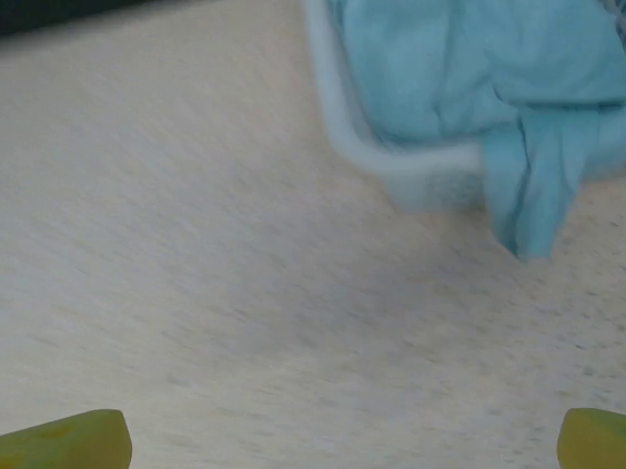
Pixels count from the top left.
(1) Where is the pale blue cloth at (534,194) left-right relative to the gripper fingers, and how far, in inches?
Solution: right 3.4in
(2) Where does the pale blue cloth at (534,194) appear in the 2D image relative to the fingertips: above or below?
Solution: above
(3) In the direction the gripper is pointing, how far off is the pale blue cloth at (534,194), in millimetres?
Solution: 122mm
